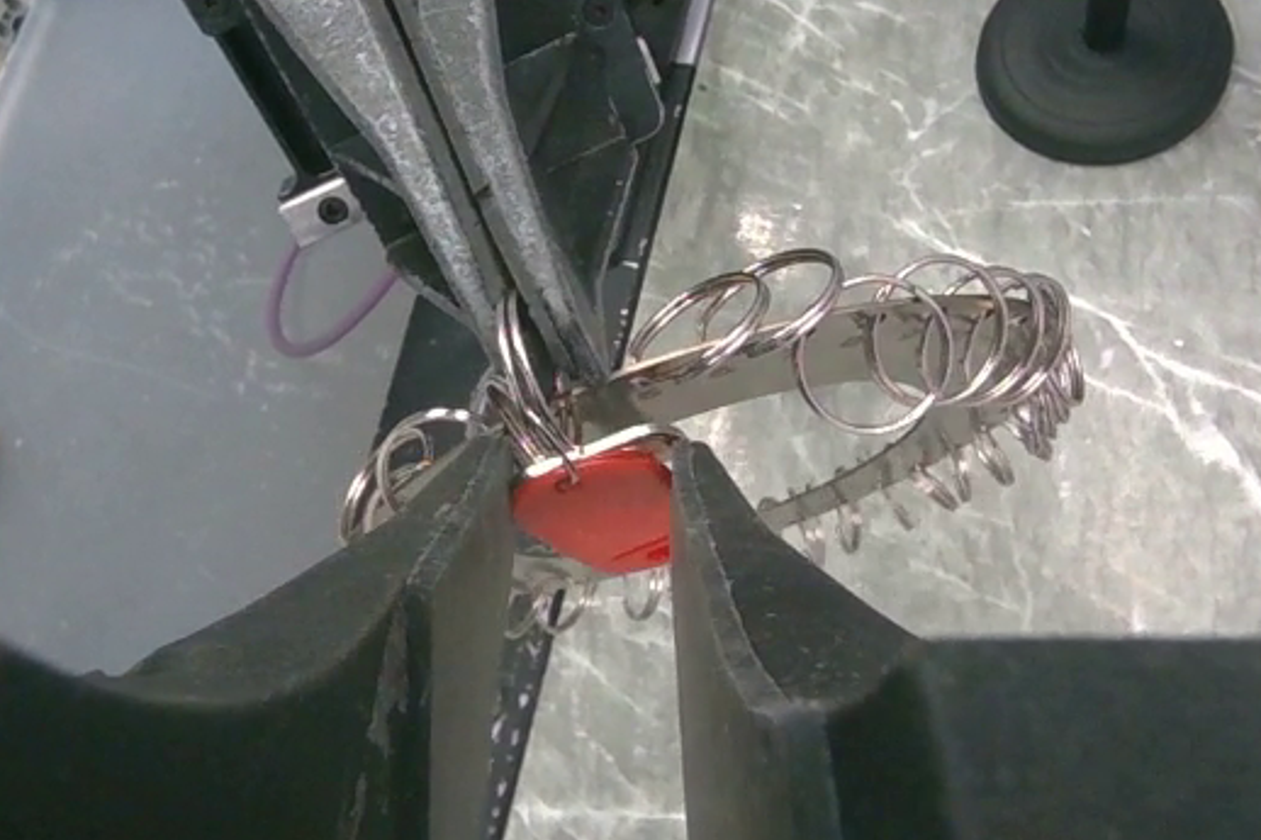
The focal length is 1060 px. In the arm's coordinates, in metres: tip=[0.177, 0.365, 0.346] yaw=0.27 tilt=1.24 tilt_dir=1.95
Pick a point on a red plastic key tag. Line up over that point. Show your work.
Red plastic key tag: pixel (600, 514)
Going straight down, the gripper lands at: (589, 461)
Gap right in the picture ≈ 0.002 m
Gap up in the picture ≈ -0.008 m
Picture right, in the arm's axes = (cos(yaw), sin(yaw)) = (cos(0.27), sin(0.27)) = (0.964, 0.267)
Picture up, in the arm's axes = (-sin(yaw), cos(yaw)) = (-0.267, 0.964)
Move = gap right × picture right + gap up × picture up = 0.002 × (0.964, 0.267) + (-0.008) × (-0.267, 0.964) = (0.004, -0.007) m
Target = tip + move = (0.177, 0.365) + (0.004, -0.007) = (0.181, 0.358) m
Length of the move = √(0.004² + (-0.007)²) = 0.008 m
Already lined up (within 0.02 m)? 0.008 < 0.02, so yes
